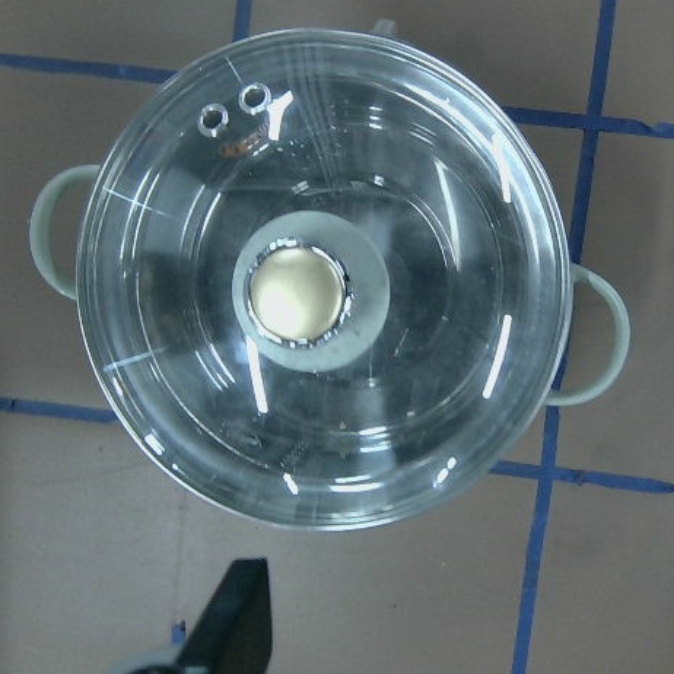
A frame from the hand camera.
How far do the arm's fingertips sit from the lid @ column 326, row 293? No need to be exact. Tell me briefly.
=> 14 centimeters, roughly.
